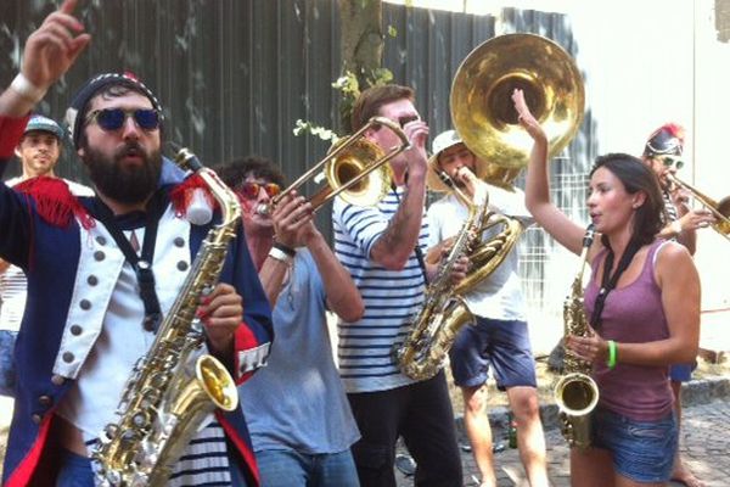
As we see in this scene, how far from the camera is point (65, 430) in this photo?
2752 millimetres

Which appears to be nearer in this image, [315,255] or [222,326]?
[222,326]

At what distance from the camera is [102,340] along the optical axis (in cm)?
274

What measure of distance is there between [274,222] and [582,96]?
2262mm

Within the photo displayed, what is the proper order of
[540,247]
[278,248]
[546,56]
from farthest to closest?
1. [540,247]
2. [546,56]
3. [278,248]

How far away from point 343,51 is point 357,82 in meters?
0.42

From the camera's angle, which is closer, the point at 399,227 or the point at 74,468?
the point at 74,468

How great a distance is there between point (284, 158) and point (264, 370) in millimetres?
5531

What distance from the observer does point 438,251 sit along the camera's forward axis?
17.6 ft

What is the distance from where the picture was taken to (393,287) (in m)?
4.16

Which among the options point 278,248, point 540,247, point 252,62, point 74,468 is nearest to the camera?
point 74,468

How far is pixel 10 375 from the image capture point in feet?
12.7

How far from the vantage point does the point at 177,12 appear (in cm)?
827

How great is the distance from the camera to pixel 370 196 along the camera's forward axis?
13.8 feet

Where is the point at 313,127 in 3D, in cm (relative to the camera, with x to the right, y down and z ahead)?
(-42, -94, 853)

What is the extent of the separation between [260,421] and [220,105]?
17.8 ft

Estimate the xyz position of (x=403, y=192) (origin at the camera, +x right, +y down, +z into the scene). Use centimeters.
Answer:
(15, -20, 414)

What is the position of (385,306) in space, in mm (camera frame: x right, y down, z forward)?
(79, 246, 4141)

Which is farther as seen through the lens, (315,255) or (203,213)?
(315,255)

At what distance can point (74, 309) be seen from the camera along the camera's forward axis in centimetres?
270

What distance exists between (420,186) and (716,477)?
331 centimetres

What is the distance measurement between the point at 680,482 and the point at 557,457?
0.86 meters

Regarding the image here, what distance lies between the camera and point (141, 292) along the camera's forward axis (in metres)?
2.77
